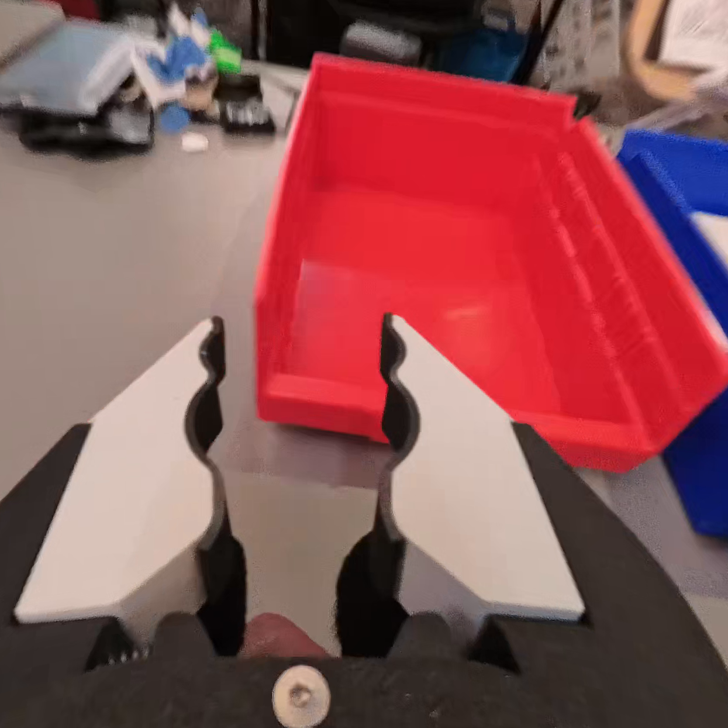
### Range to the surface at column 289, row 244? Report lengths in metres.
0.289

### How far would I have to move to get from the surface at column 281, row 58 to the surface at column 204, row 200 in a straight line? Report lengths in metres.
1.685

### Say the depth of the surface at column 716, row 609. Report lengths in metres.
0.268

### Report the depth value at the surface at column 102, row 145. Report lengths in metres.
0.417

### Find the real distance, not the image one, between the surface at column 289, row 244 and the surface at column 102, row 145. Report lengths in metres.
0.271

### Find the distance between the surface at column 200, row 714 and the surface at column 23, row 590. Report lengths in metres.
0.032

